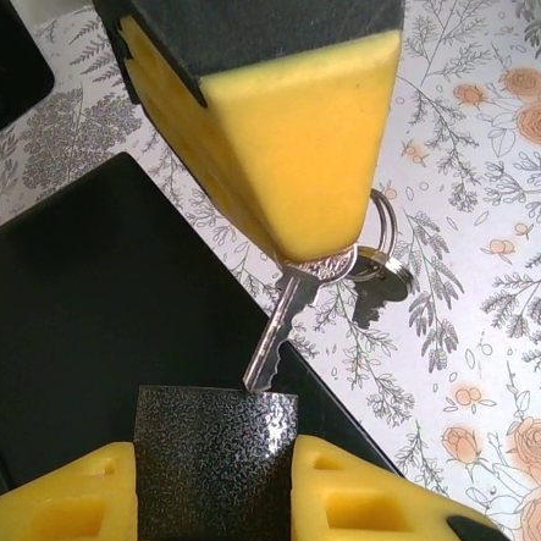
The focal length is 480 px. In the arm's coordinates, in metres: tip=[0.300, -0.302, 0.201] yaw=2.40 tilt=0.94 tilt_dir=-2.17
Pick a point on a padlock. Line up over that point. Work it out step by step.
Padlock: at (217, 470)
Where the gripper would land: (212, 467)
Error right in the image ≈ 0.001 m
Error up in the image ≈ -0.001 m
Image right, in the arm's axes = (cos(yaw), sin(yaw)) = (cos(2.40), sin(2.40)) = (-0.737, 0.675)
Image up, in the arm's axes = (-sin(yaw), cos(yaw)) = (-0.675, -0.737)
Move = error right × image right + error up × image up = 0.001 × (-0.737, 0.675) + (-0.001) × (-0.675, -0.737) = (0.000, 0.001) m
New position = tip + move = (0.300, -0.302) + (0.000, 0.001) = (0.300, -0.301) m
Length of the move = √(0.000² + 0.001²) = 0.001 m
Lined up to begin with (within 0.02 m)? 0.001 < 0.02, so yes
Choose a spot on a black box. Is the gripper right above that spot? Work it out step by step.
Black box: at (53, 331)
Where the gripper would land: (212, 467)
Error right in the image ≈ -0.042 m
Error up in the image ≈ 0.034 m
Image right, in the arm's axes = (cos(yaw), sin(yaw)) = (cos(2.40), sin(2.40)) = (-0.737, 0.675)
Image up, in the arm's axes = (-sin(yaw), cos(yaw)) = (-0.675, -0.737)
Move = error right × image right + error up × image up = -0.042 × (-0.737, 0.675) + 0.034 × (-0.675, -0.737) = (0.008, -0.053) m
New position = tip + move = (0.300, -0.302) + (0.008, -0.053) = (0.308, -0.355) m
Length of the move = √(0.008² + (-0.053)²) = 0.054 m
Lined up (within 0.02 m)? 0.054 ≥ 0.02, so no
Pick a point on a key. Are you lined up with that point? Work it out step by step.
Key: at (279, 332)
Where the gripper would land: (212, 467)
Error right in the image ≈ 0.015 m
Error up in the image ≈ 0.025 m
Image right, in the arm's axes = (cos(yaw), sin(yaw)) = (cos(2.40), sin(2.40)) = (-0.737, 0.675)
Image up, in the arm's axes = (-sin(yaw), cos(yaw)) = (-0.675, -0.737)
Move = error right × image right + error up × image up = 0.015 × (-0.737, 0.675) + 0.025 × (-0.675, -0.737) = (-0.028, -0.008) m
New position = tip + move = (0.300, -0.302) + (-0.028, -0.008) = (0.272, -0.310) m
Length of the move = √((-0.028)² + (-0.008)²) = 0.029 m
Lined up (within 0.02 m)? 0.029 ≥ 0.02, so no
